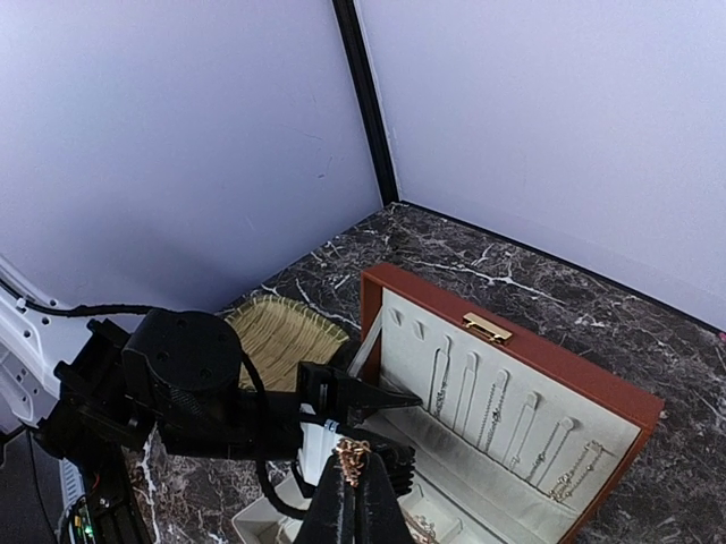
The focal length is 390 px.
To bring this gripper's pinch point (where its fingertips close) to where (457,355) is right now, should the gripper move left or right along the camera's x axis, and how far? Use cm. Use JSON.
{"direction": "right", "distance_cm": 7.4}

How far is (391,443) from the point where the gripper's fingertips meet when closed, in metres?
0.127

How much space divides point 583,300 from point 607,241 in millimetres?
105

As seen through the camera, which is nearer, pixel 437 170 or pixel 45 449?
pixel 45 449

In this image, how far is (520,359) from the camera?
206 millimetres

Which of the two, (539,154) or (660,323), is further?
(539,154)

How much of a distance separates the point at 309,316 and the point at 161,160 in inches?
14.18

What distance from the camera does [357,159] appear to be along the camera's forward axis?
0.828 meters

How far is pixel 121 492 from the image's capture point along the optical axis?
1.295 feet

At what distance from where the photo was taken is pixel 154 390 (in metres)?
0.205

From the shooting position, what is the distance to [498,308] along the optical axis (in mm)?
532

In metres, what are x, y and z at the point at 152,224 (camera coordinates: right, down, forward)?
(-0.346, -0.083, 0.610)

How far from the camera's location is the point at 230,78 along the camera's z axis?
0.597m

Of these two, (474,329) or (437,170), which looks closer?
(474,329)

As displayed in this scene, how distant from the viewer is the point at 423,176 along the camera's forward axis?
30.76 inches

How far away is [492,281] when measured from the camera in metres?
0.579

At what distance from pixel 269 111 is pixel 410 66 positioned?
0.896 ft

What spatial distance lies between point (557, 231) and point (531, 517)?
1.537ft

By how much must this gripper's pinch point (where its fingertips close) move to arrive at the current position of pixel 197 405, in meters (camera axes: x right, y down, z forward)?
(-0.087, 0.023, 0.105)

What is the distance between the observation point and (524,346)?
0.212 meters

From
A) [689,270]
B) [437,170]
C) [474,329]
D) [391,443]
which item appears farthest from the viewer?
[437,170]

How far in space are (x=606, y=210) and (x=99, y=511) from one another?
2.710 feet

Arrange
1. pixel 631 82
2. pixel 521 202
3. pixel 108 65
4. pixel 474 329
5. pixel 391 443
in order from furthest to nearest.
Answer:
pixel 521 202 > pixel 108 65 > pixel 631 82 > pixel 474 329 > pixel 391 443

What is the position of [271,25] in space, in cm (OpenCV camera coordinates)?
(-14.7, -44.8, 59.7)

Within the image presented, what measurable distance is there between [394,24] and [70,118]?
57.1 centimetres

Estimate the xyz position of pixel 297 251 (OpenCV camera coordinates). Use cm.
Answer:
(-11.6, -4.6, 81.8)

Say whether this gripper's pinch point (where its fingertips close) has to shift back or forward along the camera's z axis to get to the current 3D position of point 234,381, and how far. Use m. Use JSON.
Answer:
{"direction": "forward", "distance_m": 0.111}
